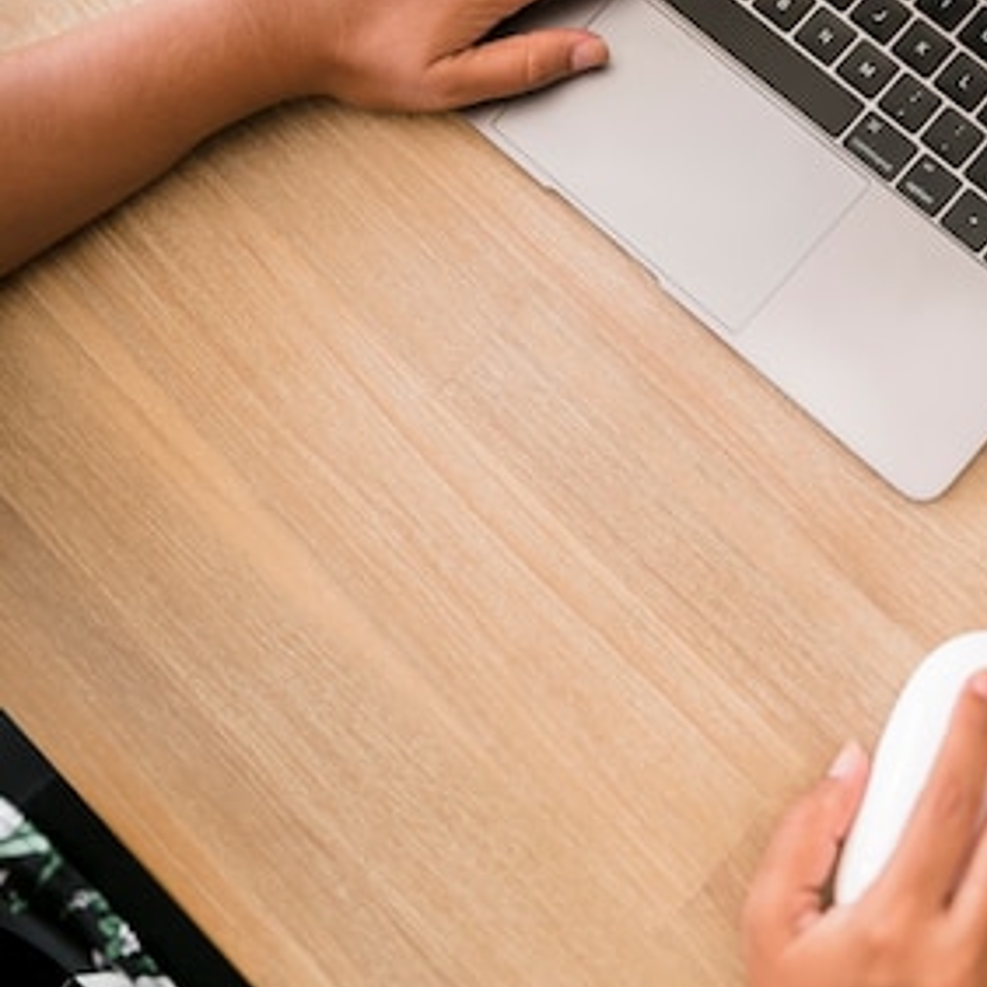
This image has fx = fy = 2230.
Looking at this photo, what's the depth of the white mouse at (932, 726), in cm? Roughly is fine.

About 69 cm.

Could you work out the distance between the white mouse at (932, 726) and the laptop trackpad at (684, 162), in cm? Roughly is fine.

20 cm or so.

